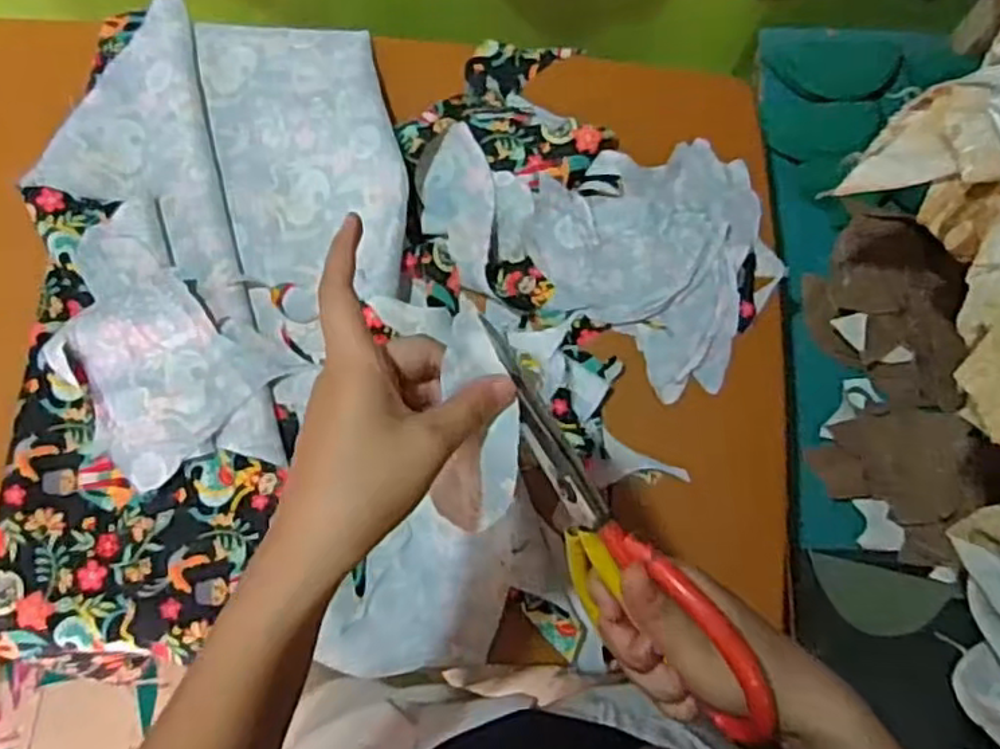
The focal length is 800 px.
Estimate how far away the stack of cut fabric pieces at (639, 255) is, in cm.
62.1
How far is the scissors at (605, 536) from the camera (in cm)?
37.1
